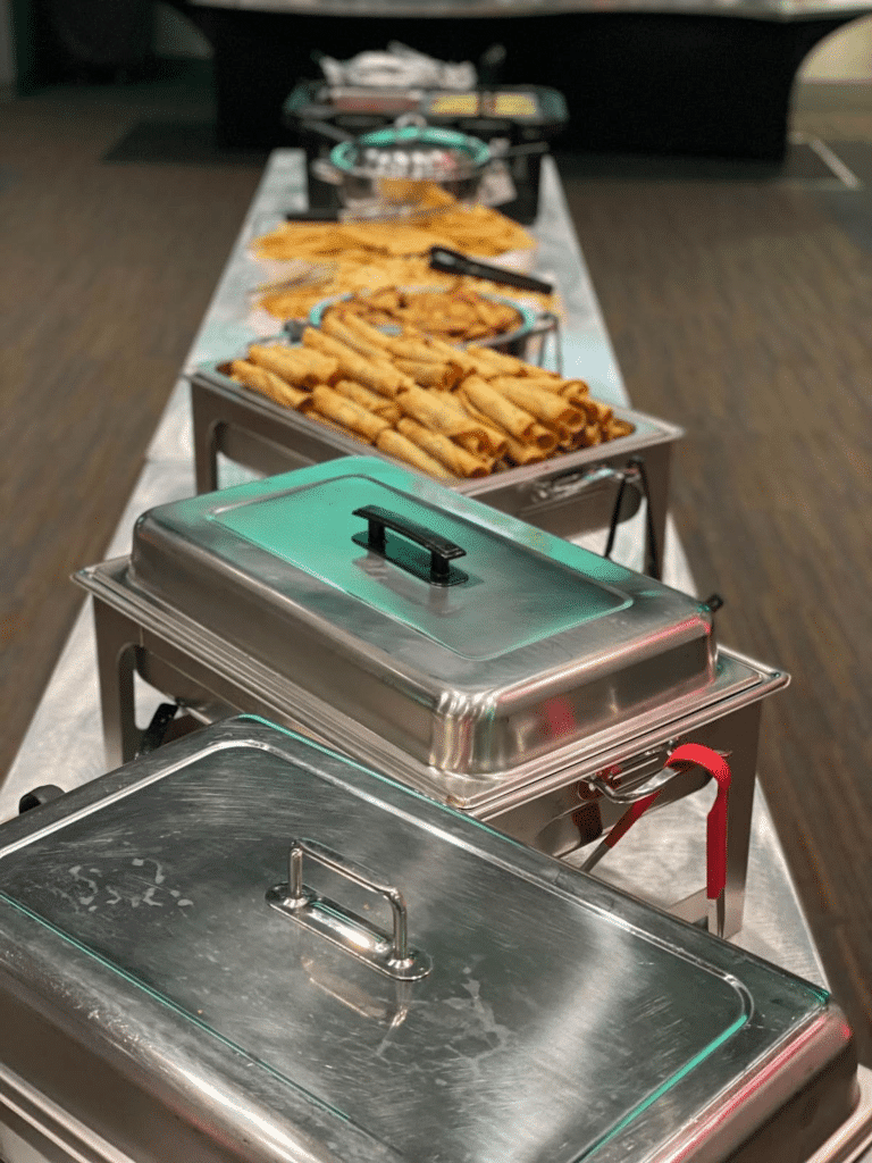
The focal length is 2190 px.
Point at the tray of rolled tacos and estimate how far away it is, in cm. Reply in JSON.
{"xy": [432, 420], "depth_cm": 235.1}
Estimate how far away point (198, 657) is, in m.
1.846
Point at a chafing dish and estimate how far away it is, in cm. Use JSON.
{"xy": [432, 649], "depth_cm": 170.2}
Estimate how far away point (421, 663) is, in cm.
169.3
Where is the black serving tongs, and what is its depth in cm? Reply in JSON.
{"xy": [484, 270], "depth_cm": 297.7}
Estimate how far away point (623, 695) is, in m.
1.750
